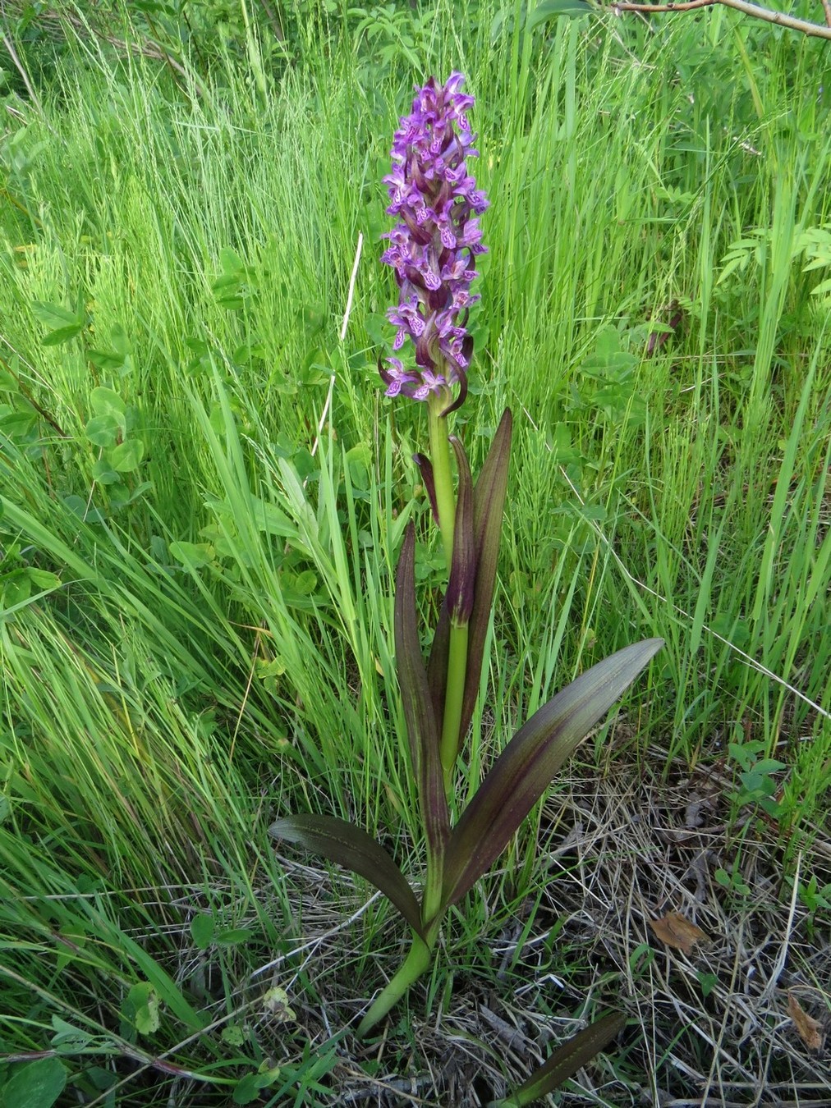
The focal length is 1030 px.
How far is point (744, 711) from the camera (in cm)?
51.5
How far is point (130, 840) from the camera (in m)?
0.462
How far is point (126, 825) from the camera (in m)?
0.460
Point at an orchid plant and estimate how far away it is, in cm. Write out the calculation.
Location: (473, 570)
Edge pixels: (434, 81), (520, 1097)
Span in the image = sqrt((520 - 434)^2 + (1097 - 81)^2) = 1020 px
Actual span: about 38.6 cm
Distance from the camera = focal length * actual span / span in the image = 1030 * 38.6 / 1020 = 39.0 cm
